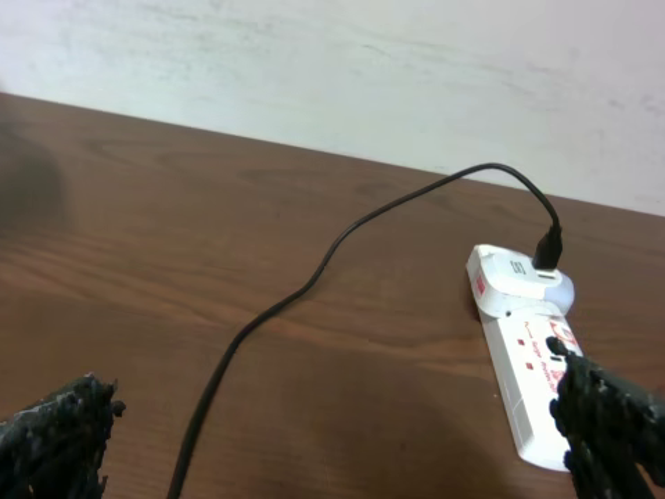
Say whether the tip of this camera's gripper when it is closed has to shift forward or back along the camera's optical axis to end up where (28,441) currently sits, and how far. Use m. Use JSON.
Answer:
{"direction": "back", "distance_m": 0.026}

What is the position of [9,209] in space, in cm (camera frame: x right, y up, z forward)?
(-29.4, 3.6, 39.7)

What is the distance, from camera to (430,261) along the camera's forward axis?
438mm

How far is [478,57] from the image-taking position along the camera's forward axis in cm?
53.0

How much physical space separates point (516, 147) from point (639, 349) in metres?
0.30

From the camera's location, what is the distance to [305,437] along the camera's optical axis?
265 millimetres

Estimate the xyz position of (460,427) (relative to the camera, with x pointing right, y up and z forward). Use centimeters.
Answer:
(8.1, -11.3, 28.8)

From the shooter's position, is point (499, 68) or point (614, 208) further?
point (614, 208)

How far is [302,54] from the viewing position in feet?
1.79

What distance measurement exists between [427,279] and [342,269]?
78 millimetres

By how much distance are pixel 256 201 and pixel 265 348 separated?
0.20m

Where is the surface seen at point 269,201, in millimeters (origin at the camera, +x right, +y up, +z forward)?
(-68, 51, 482)

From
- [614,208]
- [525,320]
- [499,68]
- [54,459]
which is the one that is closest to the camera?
[54,459]

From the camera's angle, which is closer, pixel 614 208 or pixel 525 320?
pixel 525 320

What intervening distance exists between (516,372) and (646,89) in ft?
1.42

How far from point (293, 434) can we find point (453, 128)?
447 mm

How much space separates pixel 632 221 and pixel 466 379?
1.372 feet

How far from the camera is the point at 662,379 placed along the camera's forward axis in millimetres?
358

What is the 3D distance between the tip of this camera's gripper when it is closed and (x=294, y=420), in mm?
193

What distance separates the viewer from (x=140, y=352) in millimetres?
295

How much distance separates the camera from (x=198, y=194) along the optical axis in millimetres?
470

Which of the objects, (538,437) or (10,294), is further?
(10,294)

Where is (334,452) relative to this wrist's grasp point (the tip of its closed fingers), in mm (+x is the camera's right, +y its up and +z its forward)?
(4, -83, 166)

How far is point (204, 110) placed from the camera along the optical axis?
59.4 centimetres

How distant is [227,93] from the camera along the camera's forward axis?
0.58 metres

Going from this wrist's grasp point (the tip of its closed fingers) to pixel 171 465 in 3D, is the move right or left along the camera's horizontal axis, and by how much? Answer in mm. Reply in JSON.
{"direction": "left", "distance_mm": 84}

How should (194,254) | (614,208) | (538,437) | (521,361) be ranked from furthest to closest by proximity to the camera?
(614,208) > (194,254) > (521,361) > (538,437)
